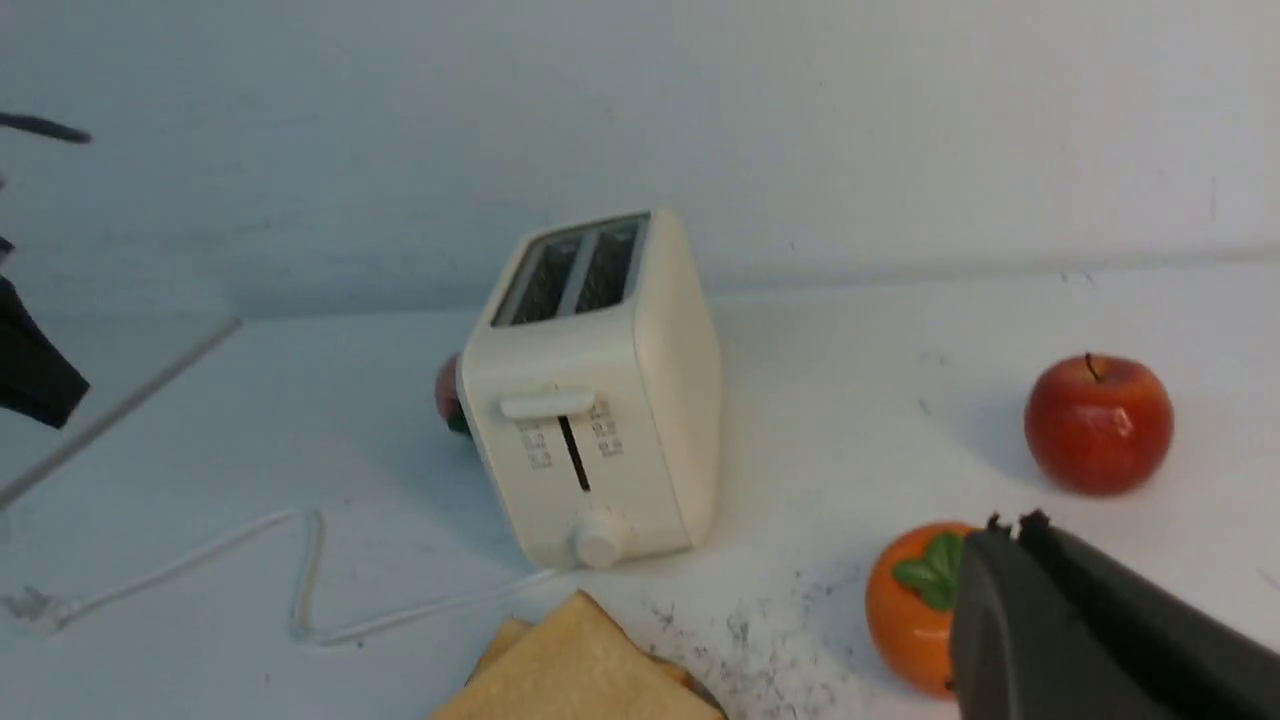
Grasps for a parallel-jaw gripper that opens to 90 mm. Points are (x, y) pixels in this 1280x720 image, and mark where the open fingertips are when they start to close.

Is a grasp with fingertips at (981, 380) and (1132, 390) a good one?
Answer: No

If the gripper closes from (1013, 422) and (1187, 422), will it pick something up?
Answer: Yes

